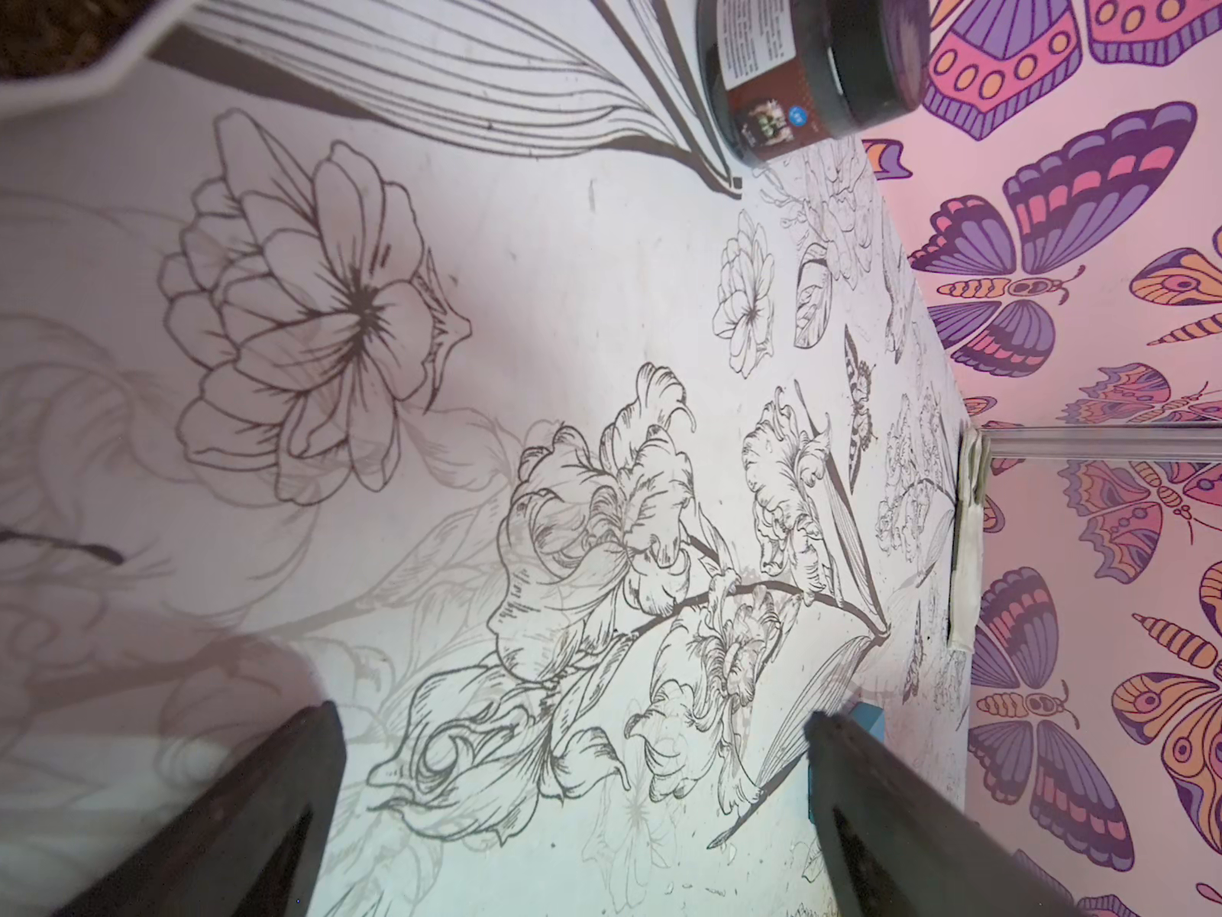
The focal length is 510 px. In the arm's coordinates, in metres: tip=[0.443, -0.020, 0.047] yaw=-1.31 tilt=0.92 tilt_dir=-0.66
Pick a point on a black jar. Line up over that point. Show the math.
Black jar: pixel (816, 68)
Where the gripper would land: (476, 685)
Gap right in the picture ~ 0.100 m
Gap up in the picture ~ 0.170 m
Picture right, in the arm's axes = (cos(yaw), sin(yaw)) = (cos(-1.31), sin(-1.31)) = (0.258, -0.966)
Picture up, in the arm's axes = (-sin(yaw), cos(yaw)) = (0.966, 0.258)
Move = gap right * picture right + gap up * picture up = 0.100 * (0.258, -0.966) + 0.170 * (0.966, 0.258) = (0.190, -0.053) m
Goal = tip + move = (0.443, -0.020) + (0.190, -0.053) = (0.633, -0.073) m
Distance to move = sqrt(0.190**2 + (-0.053)**2) = 0.197 m
Lined up before moving (within 0.02 m)? 0.197 >= 0.02, so no
